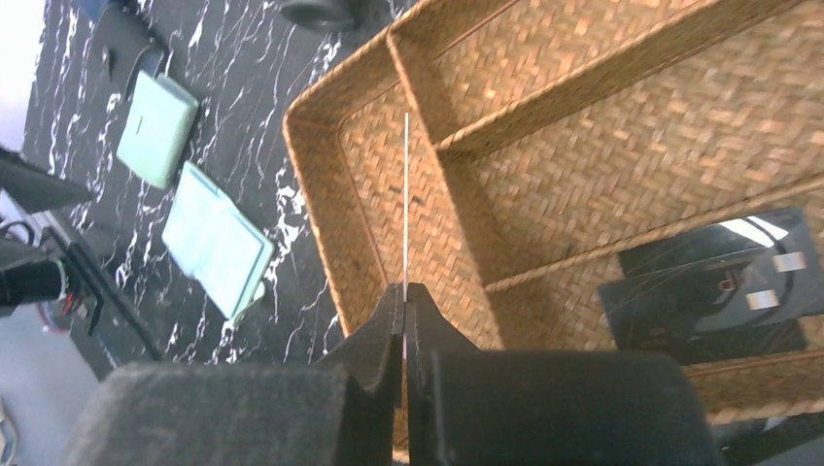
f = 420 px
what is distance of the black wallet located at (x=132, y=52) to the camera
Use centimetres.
46.2 cm from the camera.

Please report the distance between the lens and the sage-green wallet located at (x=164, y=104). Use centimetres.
Roughly 43.4 cm.

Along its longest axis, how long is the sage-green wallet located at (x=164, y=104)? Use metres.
close to 0.111 m

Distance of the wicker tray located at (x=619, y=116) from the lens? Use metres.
About 0.243 m.

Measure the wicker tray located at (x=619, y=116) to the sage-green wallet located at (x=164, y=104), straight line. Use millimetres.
Around 428 mm, point to point.

